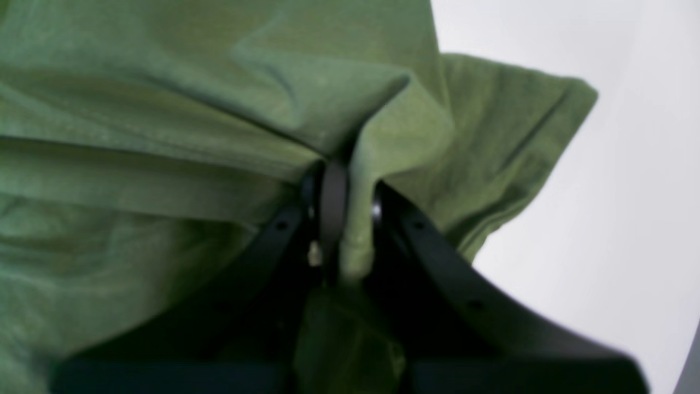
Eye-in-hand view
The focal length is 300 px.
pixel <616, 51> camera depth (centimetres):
15.4
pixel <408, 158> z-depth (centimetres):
11.6
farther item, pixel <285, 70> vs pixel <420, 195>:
pixel <420, 195>
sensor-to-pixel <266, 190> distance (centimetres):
11.5
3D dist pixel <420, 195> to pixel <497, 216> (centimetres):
3.5
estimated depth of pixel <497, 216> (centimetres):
13.1
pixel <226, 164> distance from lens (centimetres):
11.2
